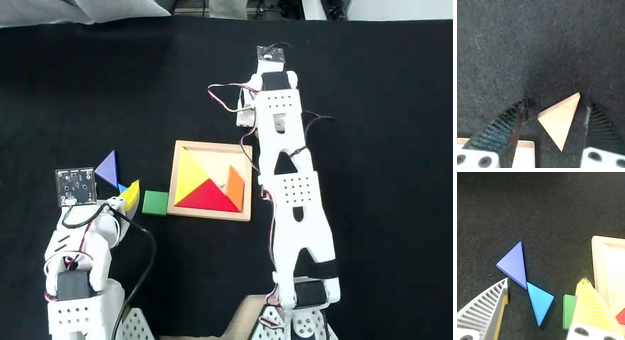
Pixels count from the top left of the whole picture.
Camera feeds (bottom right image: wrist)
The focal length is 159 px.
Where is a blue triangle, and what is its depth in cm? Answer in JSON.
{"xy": [540, 302], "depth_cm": 17.2}
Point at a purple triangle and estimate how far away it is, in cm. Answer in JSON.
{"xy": [513, 264], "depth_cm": 19.6}
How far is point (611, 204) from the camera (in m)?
0.25
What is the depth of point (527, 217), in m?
0.24
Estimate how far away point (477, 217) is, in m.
0.25
